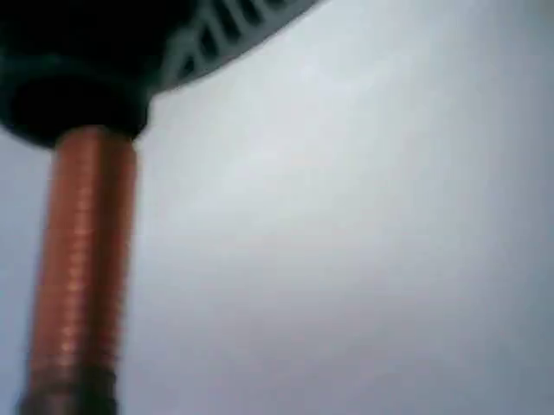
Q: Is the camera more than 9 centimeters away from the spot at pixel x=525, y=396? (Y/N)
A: Y
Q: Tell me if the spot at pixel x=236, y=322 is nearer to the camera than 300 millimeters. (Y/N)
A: Y
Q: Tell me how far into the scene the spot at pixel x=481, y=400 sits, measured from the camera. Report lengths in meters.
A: 0.194 meters, roughly.
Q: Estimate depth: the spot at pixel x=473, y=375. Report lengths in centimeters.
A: Looks like 20.0 centimeters.
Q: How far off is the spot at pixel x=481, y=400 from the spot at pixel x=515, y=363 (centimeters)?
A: roughly 2.8 centimeters
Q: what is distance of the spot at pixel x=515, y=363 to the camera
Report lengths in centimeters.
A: It's 20.3 centimeters away.
